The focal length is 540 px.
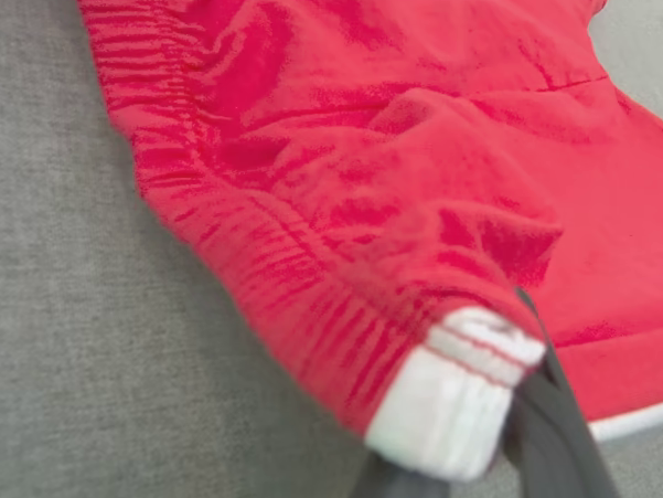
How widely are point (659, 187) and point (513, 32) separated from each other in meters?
0.097

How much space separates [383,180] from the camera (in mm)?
127

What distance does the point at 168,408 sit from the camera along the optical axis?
12.3 cm

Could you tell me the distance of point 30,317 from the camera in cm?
12.1

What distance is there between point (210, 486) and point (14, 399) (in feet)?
0.131

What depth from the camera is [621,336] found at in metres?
0.147

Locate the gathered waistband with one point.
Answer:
(447,414)

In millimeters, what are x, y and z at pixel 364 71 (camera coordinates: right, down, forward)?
(10, -53, 165)

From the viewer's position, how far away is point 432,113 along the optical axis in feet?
0.481

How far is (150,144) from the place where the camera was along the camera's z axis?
0.460 feet

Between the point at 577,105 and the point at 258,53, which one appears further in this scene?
the point at 577,105

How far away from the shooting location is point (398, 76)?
17.0cm

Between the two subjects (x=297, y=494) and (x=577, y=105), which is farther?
(x=577, y=105)

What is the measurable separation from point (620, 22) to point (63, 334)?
38.7 cm

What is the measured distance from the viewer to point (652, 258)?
0.188 metres

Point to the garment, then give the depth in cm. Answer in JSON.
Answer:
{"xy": [425, 116], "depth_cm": 14.8}

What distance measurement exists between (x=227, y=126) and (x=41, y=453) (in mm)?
84

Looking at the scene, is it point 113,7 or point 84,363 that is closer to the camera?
point 84,363

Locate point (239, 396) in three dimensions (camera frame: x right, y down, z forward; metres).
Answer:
(-0.020, 0.034, 0.129)
